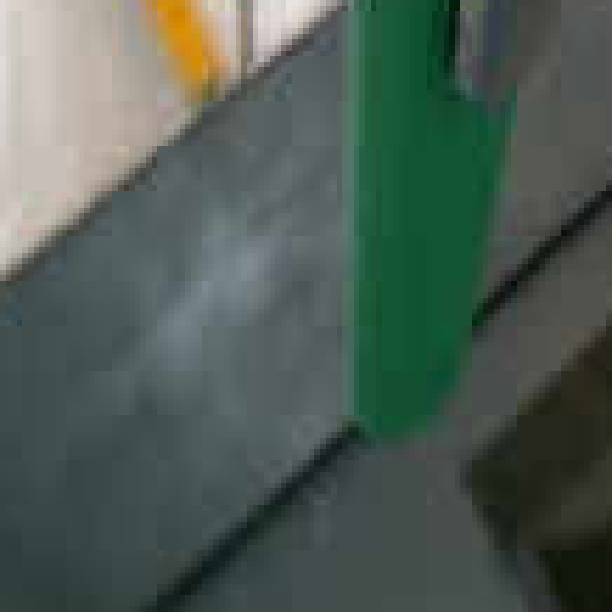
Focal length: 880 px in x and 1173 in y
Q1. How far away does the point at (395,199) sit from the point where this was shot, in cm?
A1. 17.3 centimeters

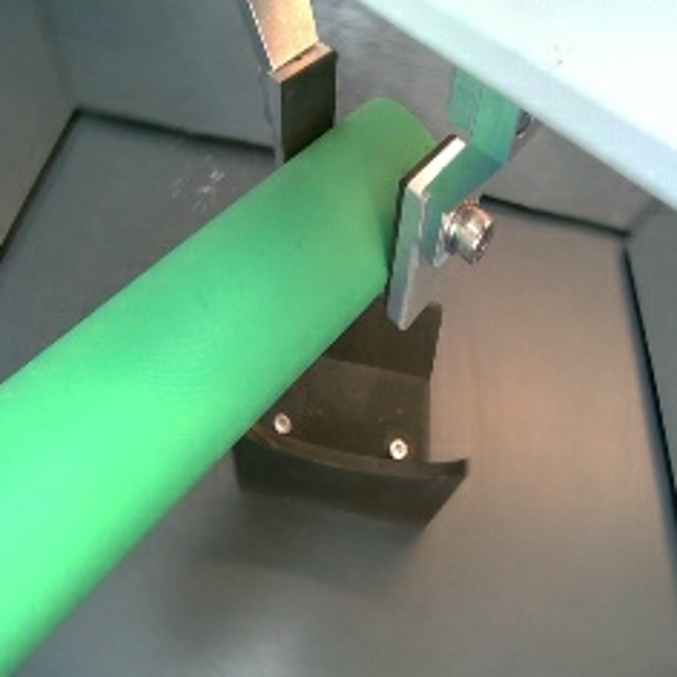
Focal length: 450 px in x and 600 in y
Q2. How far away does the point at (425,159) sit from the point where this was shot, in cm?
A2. 12.2 centimeters

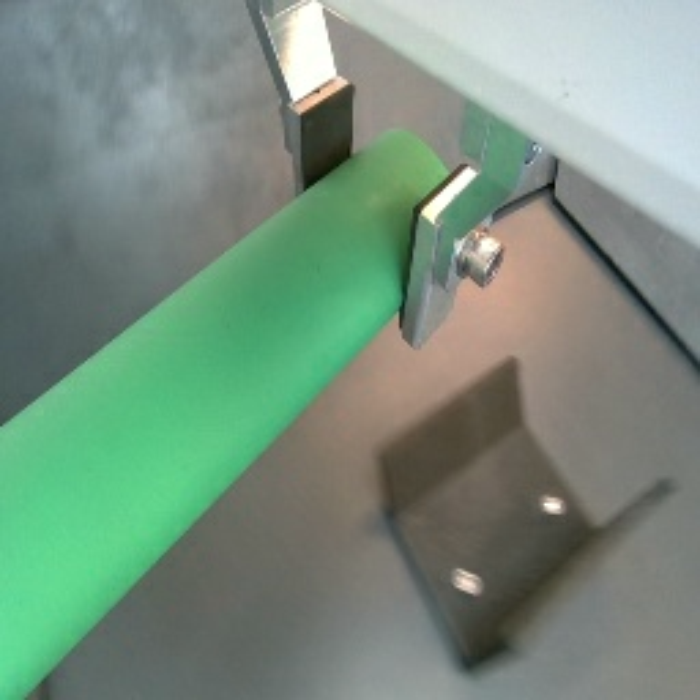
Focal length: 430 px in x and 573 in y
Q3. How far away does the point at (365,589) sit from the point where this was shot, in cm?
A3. 26.5 centimeters

